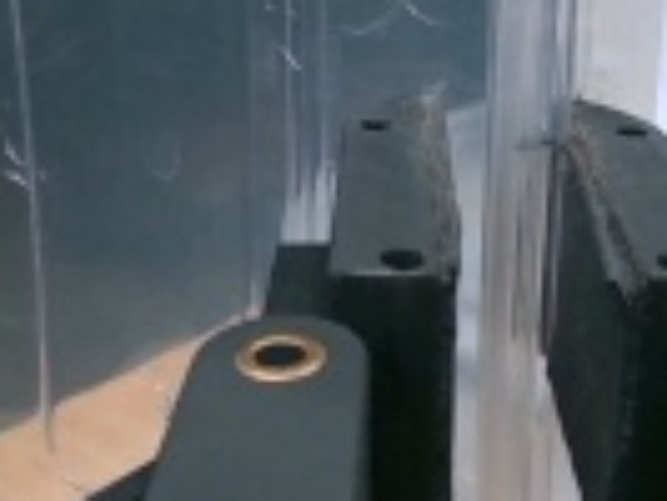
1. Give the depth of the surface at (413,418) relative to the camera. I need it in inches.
3.0in
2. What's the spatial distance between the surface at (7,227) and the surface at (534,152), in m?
0.109m
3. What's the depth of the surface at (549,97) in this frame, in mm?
89mm
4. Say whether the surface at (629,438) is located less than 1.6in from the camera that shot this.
no
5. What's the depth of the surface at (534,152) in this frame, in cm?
9.1cm
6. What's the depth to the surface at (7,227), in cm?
17.6cm
